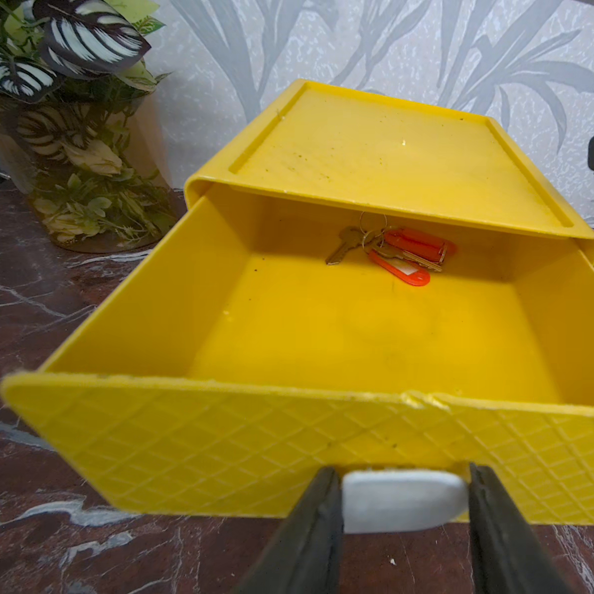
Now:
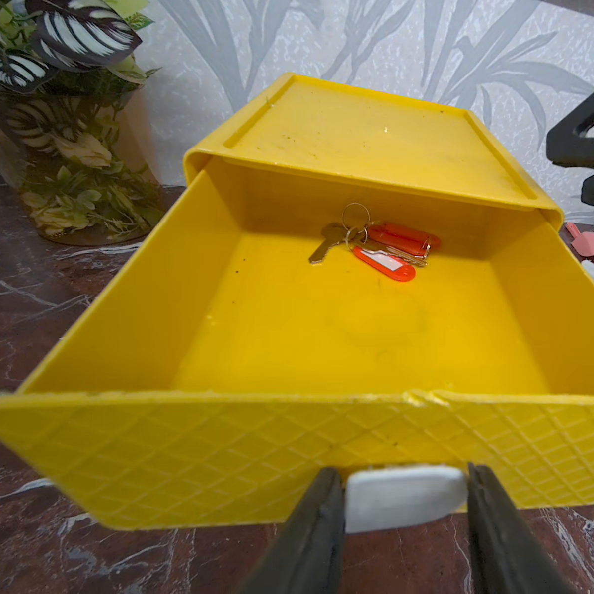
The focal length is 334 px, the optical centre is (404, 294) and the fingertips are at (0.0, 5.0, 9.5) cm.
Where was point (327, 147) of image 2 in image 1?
[341, 166]
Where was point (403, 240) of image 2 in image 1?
[419, 246]
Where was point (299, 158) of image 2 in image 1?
[311, 182]
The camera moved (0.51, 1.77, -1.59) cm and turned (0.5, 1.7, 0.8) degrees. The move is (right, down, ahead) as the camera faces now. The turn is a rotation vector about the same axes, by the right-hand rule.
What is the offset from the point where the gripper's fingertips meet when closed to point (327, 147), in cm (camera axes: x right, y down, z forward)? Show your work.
In image 1: (341, 166)
Lens distortion: small, but non-square pixels can throw off triangulation
Depth ≈ 19.2 cm
Right of the camera ≈ -4.4 cm
Down from the camera ≈ -7.9 cm
From the fingertips = (right, down, depth) − fingertips = (-4.4, -7.9, 19.2) − (0.0, 5.0, 9.5) = (-4.4, -12.9, 9.7) cm
Between the fingers? no
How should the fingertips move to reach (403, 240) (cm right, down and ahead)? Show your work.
In image 1: (419, 246)
Lens distortion: small
Without the rotation = (419, 246) rotated by (-0.5, -1.7, -0.8) degrees = (408, 249)
Disparity in y = 249 − 240 = 9 px, too small to triangulate
Depth ≈ 23.4 cm
Right of the camera ≈ -0.1 cm
Down from the camera ≈ -3.6 cm
From the fingertips = (right, down, depth) − fingertips = (-0.1, -3.6, 23.4) − (0.0, 5.0, 9.5) = (-0.1, -8.6, 13.9) cm
Between the fingers? no
